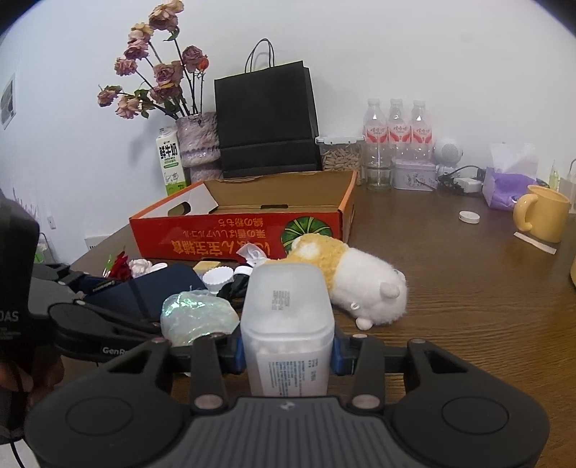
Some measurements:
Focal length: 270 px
Question: Is it the case that the red box @ (238, 230) is closer to the camera than the tissue box @ (508, 180)?
[A] No [B] Yes
Answer: B

Question: Camera-wise, the milk carton @ (169, 162) or the white cap @ (469, 217), which is closer?
[A] the white cap [B] the milk carton
Answer: A

Question: Tell me the distance from the camera to the iridescent plastic bag @ (198, 316).
[A] 18 cm [B] 9 cm [C] 13 cm
Answer: A

Question: Tell me how far into the scene the black paper bag @ (266, 118) sits, measured from the camera.
[A] 245 cm [B] 154 cm [C] 61 cm [D] 97 cm
Answer: C

Question: Is it the case that the yellow-and-white plush toy @ (353, 277) is closer to the camera than pixel (178, 176)?
[A] No [B] Yes
Answer: B

Question: Pixel (390, 323) is less than 37 cm from camera, true?
[A] No [B] Yes
Answer: B

